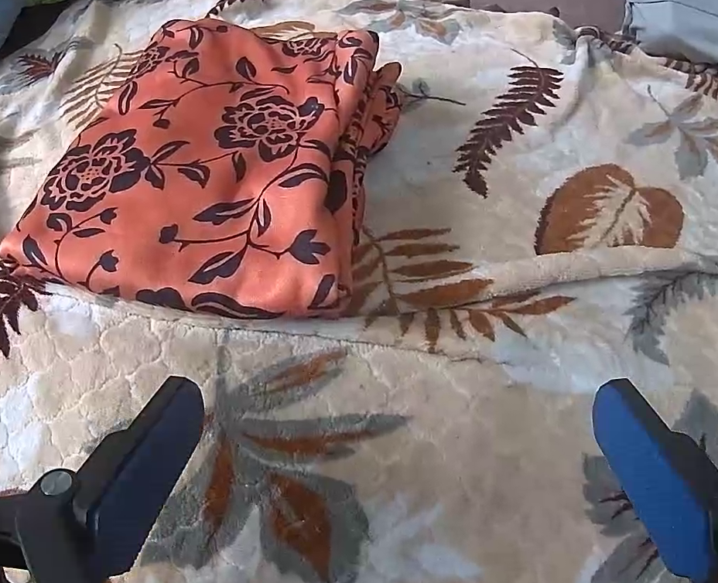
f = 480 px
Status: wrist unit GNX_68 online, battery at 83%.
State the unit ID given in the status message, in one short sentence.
The unit ID is GNX_68.
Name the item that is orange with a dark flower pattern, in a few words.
A folded piece of fabric
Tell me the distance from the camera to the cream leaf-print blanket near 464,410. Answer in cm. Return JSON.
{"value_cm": 24.5}
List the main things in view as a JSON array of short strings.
["folded orange floral fabric", "cream leaf-print blanket", "two blue-padded gripper fingers"]
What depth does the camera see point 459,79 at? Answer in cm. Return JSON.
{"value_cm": 43.3}
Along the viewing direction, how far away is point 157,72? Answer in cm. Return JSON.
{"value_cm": 32.3}
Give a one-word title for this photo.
Textiles
